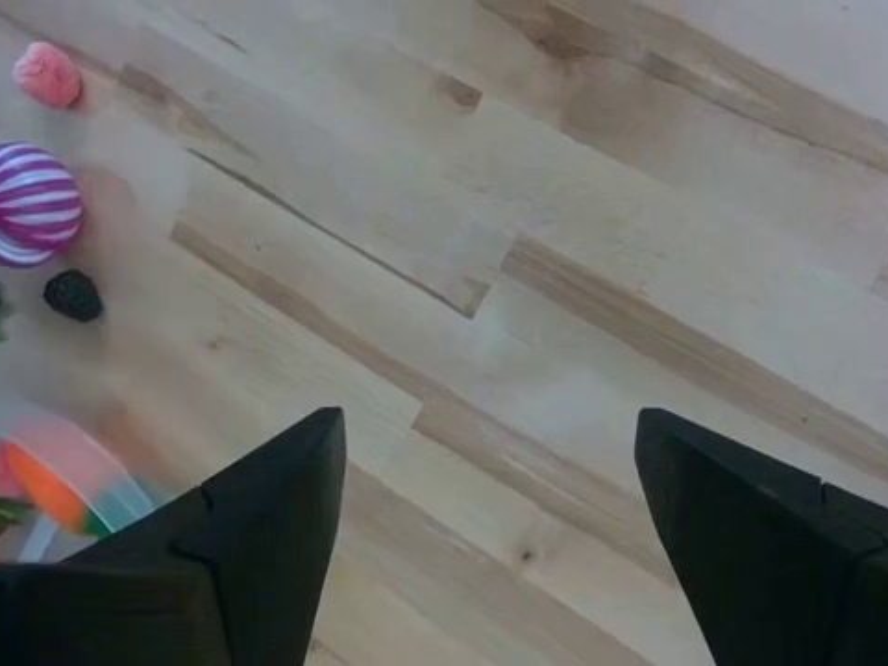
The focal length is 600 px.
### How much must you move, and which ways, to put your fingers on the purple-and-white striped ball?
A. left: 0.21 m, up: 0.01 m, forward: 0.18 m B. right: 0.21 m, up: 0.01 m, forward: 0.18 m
A. left: 0.21 m, up: 0.01 m, forward: 0.18 m

